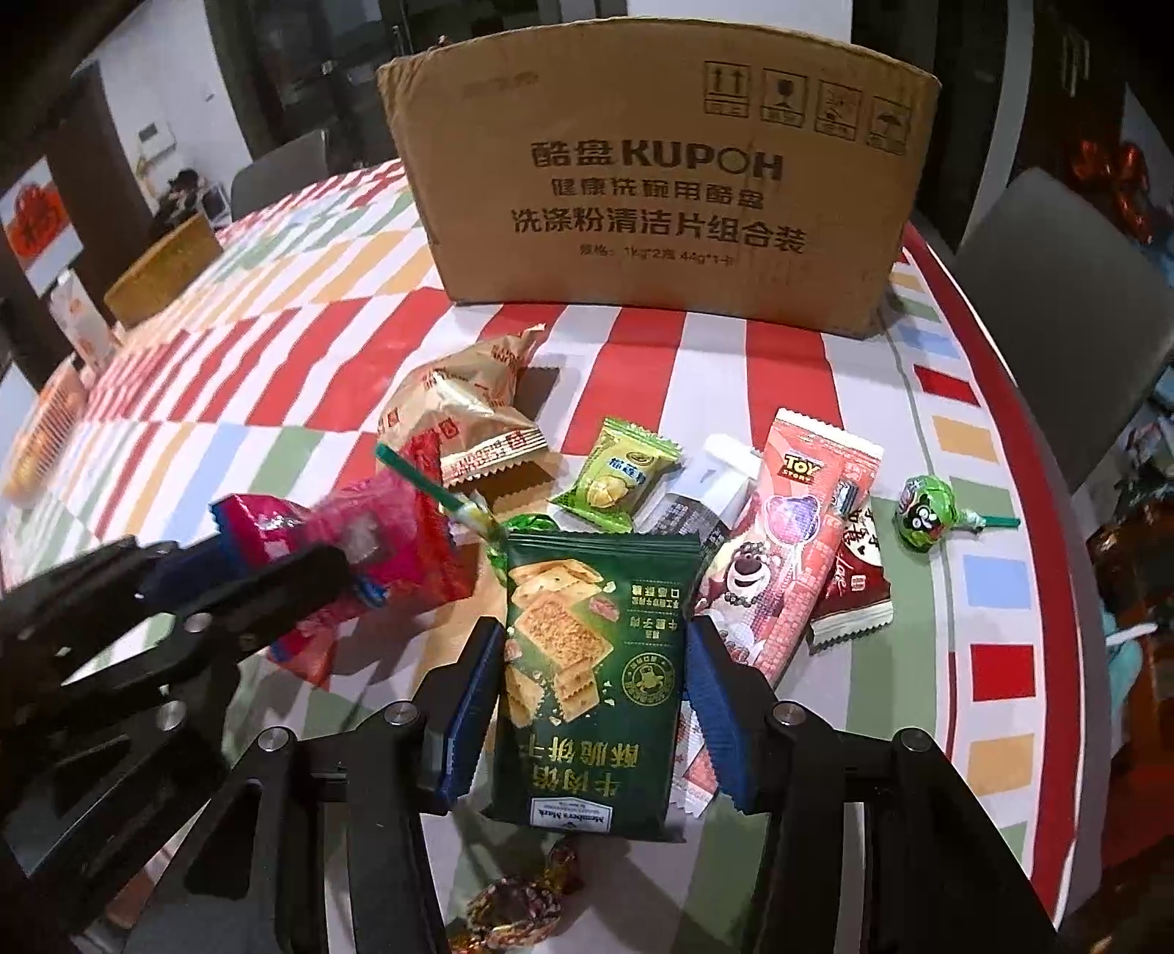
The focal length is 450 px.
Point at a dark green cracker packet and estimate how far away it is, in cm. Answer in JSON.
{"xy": [593, 680], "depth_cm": 10.6}
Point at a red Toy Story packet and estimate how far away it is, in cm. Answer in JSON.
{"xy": [764, 581], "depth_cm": 11.9}
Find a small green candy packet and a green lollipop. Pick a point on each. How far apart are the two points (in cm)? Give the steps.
Small green candy packet: at (625, 459), depth ≈ 15.4 cm
Green lollipop: at (927, 508), depth ≈ 12.5 cm
Gap across the image ≈ 10.5 cm
Depth gap = 15.4 − 12.5 = 2.9 cm
Straight-line distance = √(gap across the image² + depth gap²) = √(10.5² + 2.9²) = 10.9 cm
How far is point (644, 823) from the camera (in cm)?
9.5
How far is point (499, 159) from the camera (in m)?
0.150
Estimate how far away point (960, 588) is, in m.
0.129
